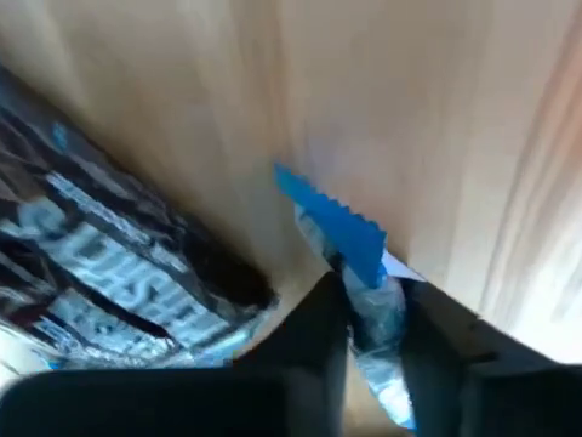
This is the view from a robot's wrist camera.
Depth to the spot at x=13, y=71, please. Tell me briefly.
It's about 0.072 metres away.
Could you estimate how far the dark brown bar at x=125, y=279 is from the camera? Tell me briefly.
The depth is 0.090 metres.
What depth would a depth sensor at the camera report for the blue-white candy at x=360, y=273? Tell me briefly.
The depth is 0.085 metres.
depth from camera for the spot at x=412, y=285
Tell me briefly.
Approximately 0.090 metres.
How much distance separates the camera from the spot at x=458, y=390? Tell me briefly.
Roughly 0.058 metres.
